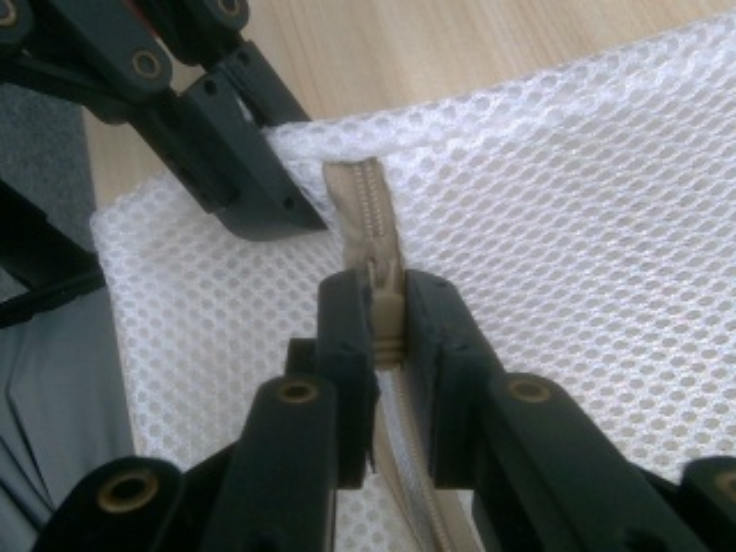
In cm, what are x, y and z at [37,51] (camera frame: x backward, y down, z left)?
(-8.8, -4.2, 6.1)

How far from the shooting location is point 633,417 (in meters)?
0.125

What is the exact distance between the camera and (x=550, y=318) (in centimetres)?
13.1

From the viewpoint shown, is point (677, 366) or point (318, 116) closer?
point (677, 366)

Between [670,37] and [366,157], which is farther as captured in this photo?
[670,37]

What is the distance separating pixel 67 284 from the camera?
0.312m

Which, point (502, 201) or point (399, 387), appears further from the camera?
point (502, 201)

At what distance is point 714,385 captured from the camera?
0.408 feet

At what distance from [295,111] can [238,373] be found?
2.52 inches

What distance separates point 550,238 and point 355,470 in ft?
0.287

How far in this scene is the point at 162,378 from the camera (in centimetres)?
13.3

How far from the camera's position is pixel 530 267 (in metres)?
0.134

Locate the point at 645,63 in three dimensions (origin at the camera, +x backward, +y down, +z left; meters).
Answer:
(-0.136, -0.056, -0.073)

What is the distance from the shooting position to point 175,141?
10.5 cm

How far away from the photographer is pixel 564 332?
13.0 cm

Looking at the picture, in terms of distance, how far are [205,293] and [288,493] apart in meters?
0.096

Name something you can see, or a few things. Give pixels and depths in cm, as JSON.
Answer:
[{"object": "zipper tape", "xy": [364, 196], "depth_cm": 10.0}]

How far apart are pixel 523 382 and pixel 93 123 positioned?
163 millimetres
